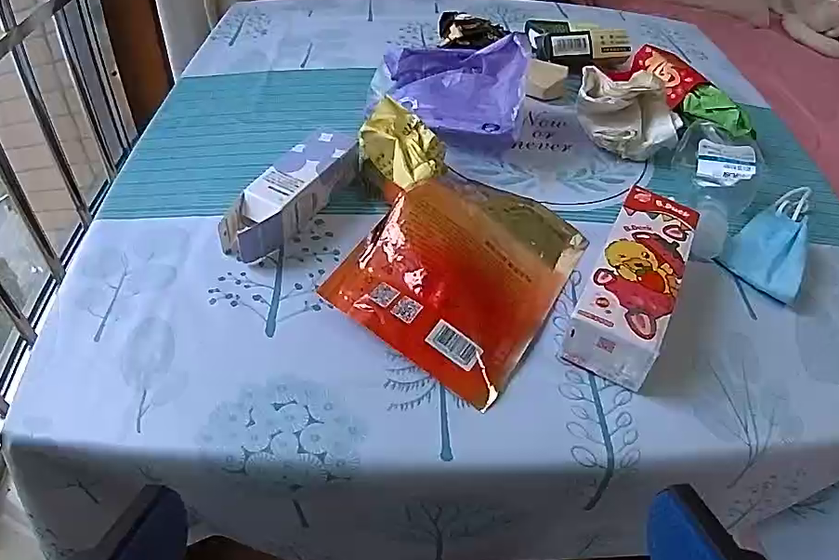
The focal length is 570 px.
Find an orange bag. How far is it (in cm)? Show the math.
Location: (453, 289)
Edges: (384, 216), (540, 330)
Apparent size = sqrt((540 - 384)^2 + (330 - 216)^2) = 193 px
Real size: about 11.3 cm
Depth = focal length * real size / apparent size = 570 * 11.3 / 193 = 33.4 cm
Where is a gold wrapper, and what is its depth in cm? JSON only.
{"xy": [400, 150], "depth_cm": 36.7}
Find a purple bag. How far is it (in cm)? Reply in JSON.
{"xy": [462, 84], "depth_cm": 42.6}
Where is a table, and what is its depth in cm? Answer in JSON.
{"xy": [322, 446], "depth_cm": 28.1}
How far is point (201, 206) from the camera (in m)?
0.397
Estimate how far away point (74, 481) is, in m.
0.300
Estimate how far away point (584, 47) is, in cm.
50.1
